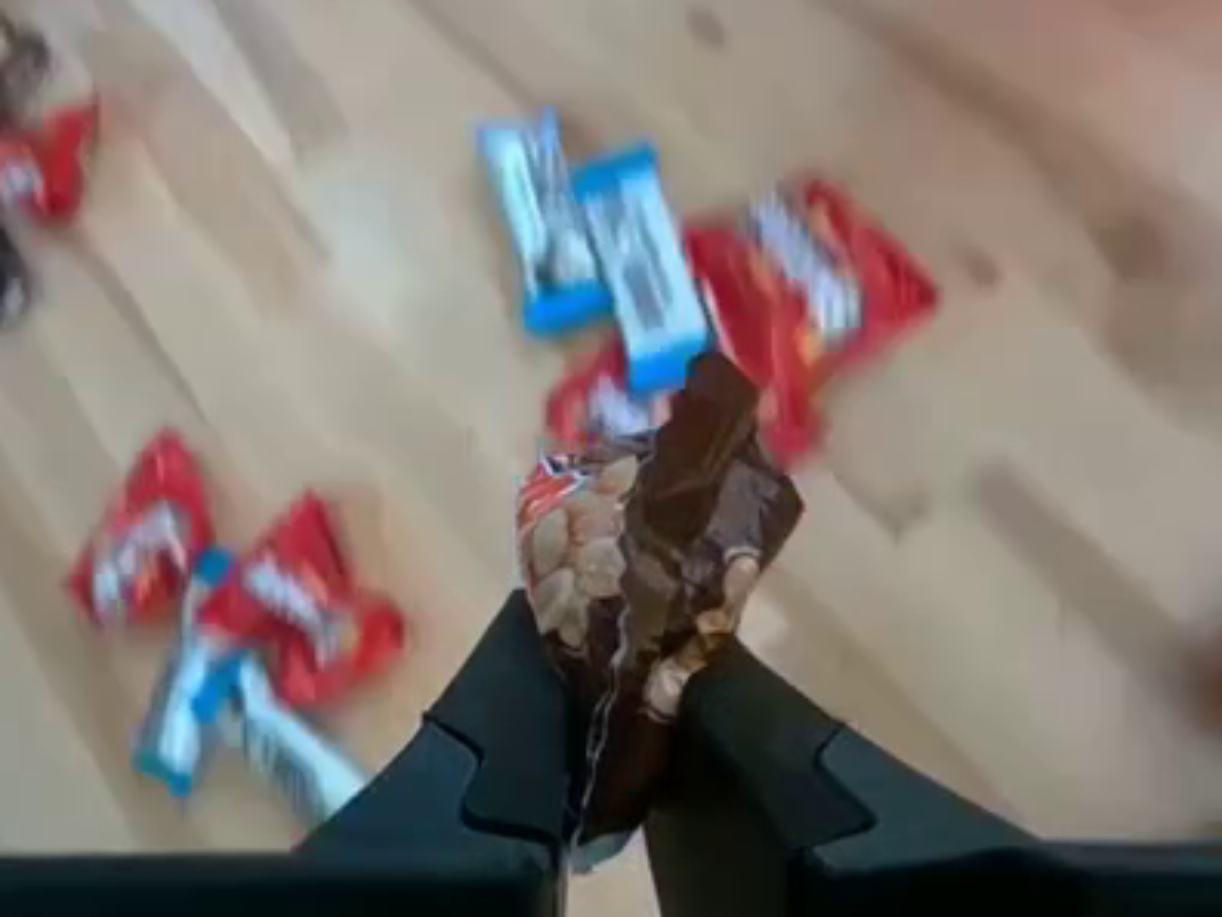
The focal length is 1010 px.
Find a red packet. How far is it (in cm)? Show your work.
Location: (155, 532)
Opposite edges: (101, 624), (197, 462)
Size in the image = √((197 - 101)² + (624 - 462)²) = 188 px
Physical size ≈ 7.5 cm
Distance = focal length · physical size / size in the image = 1010 · 7.5 / 188 = 40.3 cm
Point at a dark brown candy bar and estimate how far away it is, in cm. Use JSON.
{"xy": [655, 517], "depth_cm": 8.5}
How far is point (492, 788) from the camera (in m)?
0.066
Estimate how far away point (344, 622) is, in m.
0.365
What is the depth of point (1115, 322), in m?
0.324
